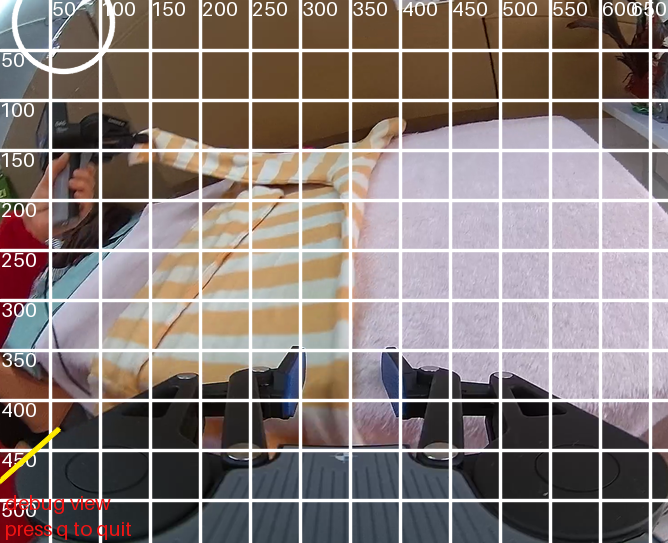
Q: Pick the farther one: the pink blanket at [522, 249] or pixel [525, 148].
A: Pixel [525, 148].
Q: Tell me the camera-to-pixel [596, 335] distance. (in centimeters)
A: ~13.0 cm.
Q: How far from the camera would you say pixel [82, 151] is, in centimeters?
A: ~32.6 cm.
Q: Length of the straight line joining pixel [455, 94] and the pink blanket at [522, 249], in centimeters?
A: ~33.8 cm.
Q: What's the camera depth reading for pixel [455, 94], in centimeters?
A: ~42.3 cm.
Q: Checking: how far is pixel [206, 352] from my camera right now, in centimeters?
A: ~23.0 cm.
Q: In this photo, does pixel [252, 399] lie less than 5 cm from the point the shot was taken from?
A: No.
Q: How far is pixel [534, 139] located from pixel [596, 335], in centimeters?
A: ~28.1 cm.
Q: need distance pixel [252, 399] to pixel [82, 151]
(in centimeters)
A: ~43.9 cm.
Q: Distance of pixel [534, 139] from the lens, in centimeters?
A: ~31.7 cm.
